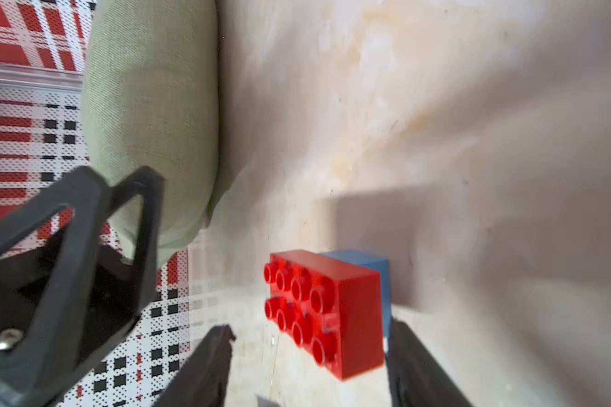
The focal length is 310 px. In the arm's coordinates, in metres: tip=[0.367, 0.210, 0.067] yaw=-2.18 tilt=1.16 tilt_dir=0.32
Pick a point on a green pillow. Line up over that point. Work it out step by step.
Green pillow: at (150, 69)
Spot straight below the gripper: (433, 321)
Offset right in the picture ≈ -0.242 m
Offset up in the picture ≈ 0.170 m
Picture right, in the arm's axes = (cos(yaw), sin(yaw)) = (cos(-2.18), sin(-2.18)) = (-0.572, -0.820)
Picture up, in the arm's axes = (-sin(yaw), cos(yaw)) = (0.820, -0.572)
Move = offset right × picture right + offset up × picture up = -0.242 × (-0.572, -0.820) + 0.170 × (0.820, -0.572) = (0.278, 0.101) m
Target = tip + move = (0.367, 0.210) + (0.278, 0.101) = (0.645, 0.311) m
Distance to move = √(0.278² + 0.101²) = 0.296 m
Lined up already (within 0.02 m)? 0.296 ≥ 0.02, so no
